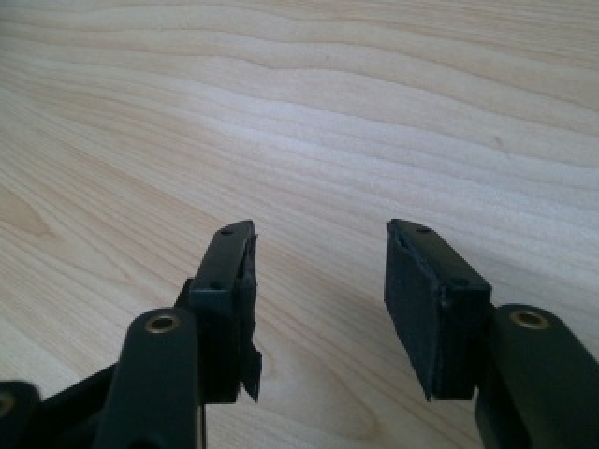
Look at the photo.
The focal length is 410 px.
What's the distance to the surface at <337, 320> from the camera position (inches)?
around 5.3 in
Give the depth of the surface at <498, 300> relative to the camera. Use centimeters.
around 12.7 cm
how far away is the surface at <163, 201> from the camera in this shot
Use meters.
around 0.166 m
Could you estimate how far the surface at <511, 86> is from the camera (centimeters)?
around 14.9 cm
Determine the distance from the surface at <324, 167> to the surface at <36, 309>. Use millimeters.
around 130 mm
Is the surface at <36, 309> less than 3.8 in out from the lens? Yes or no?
no
